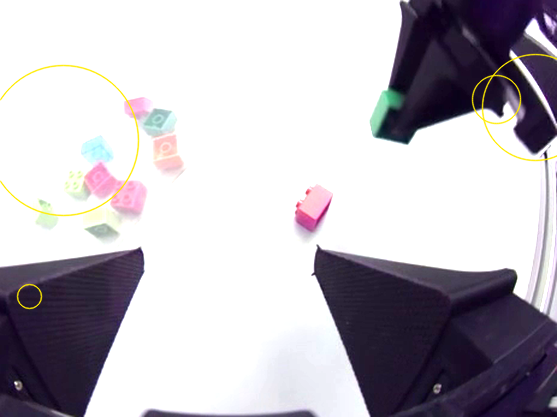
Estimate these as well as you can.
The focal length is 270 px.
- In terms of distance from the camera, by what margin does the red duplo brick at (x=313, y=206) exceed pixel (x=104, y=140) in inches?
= 3.0
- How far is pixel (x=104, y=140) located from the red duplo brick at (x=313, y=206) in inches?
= 6.9
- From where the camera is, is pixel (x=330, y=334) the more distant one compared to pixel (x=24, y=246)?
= Yes.
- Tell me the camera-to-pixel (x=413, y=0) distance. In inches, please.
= 5.0
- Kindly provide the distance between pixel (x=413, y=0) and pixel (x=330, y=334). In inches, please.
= 10.5
